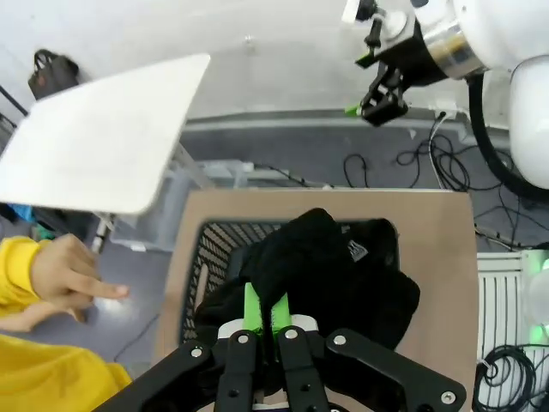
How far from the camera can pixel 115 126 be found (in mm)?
895

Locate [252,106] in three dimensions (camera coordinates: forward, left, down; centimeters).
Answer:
(181.4, 12.8, -62.1)

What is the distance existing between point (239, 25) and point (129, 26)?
0.62 m

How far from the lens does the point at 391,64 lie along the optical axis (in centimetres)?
31.8

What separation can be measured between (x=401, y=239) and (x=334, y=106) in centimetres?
134.3

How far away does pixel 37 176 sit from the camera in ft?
3.04

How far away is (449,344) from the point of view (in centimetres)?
42.5

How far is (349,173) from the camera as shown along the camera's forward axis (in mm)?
1598

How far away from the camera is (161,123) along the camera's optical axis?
83.0 cm

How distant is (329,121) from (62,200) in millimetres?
1448

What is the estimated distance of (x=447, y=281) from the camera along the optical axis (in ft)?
1.54

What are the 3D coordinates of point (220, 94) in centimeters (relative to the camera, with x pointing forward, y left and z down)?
(176.6, 32.3, -68.2)

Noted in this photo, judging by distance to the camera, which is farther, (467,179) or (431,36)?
(467,179)

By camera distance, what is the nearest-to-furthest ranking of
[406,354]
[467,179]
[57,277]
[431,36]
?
1. [431,36]
2. [57,277]
3. [406,354]
4. [467,179]

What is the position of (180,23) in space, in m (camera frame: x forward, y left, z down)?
(1.302, 0.462, -0.915)

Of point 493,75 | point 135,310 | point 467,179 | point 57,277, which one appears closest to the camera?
point 57,277

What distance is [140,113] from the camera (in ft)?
2.89

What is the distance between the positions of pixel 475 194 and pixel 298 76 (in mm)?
1115

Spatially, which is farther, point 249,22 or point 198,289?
point 249,22

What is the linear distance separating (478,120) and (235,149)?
63.72 inches

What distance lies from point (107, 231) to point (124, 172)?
1320 millimetres

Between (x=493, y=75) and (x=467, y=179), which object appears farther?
(x=467, y=179)

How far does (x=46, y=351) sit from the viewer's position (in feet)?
1.62
